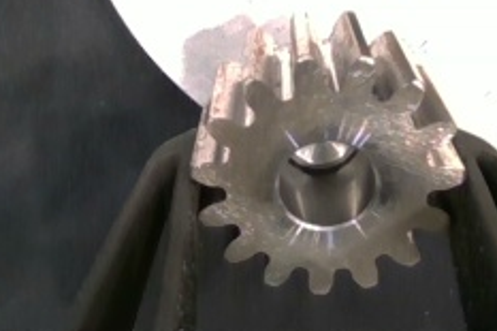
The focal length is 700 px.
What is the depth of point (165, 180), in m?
0.106
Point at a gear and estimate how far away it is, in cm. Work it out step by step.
Location: (323, 150)
Opposite edges: (196, 178), (455, 129)
Size in pixels = √((455 - 196)² + (178 - 129)²) = 264 px
Physical size ≈ 4.0 cm
Depth = focal length · physical size / size in pixels = 700 · 4.0 / 264 = 10.6 cm
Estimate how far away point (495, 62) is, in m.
0.142
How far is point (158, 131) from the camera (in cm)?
15.8
